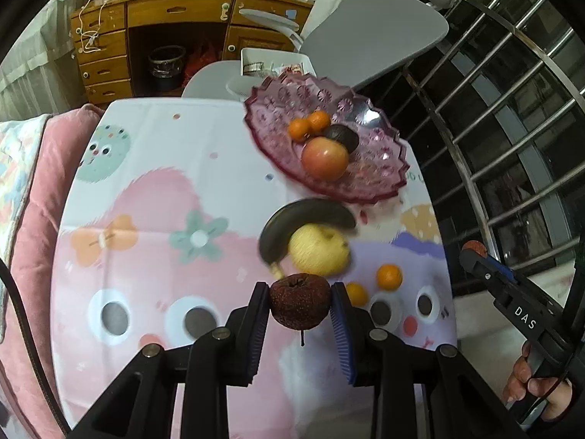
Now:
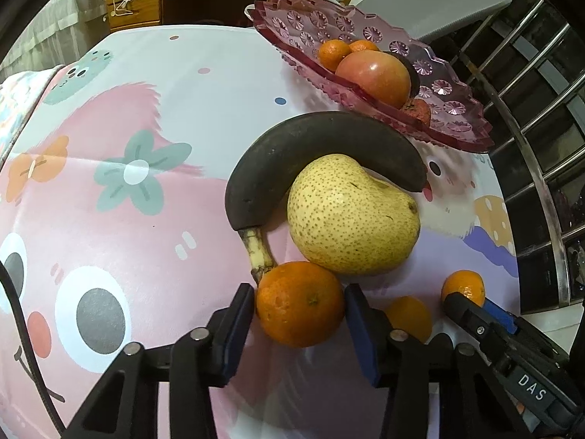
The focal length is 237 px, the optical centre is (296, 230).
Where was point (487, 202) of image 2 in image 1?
[414, 211]
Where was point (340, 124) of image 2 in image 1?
[309, 207]
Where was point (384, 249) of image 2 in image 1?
[332, 265]
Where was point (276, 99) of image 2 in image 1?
[266, 177]
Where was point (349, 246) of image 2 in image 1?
[318, 266]
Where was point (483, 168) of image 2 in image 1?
[412, 185]
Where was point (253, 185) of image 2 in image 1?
[273, 243]
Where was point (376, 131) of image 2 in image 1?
[326, 208]
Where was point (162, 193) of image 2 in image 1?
[220, 249]
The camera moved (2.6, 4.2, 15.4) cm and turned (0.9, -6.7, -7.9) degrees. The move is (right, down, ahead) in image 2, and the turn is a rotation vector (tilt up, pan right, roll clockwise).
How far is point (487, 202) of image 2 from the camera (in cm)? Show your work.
Match in image 1: (414, 211)
Lens distortion: too large to triangulate
Depth: about 23.4 cm
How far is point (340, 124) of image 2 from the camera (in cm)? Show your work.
Match in image 1: (309, 207)
Lens distortion: too large to triangulate
Depth: about 12.1 cm
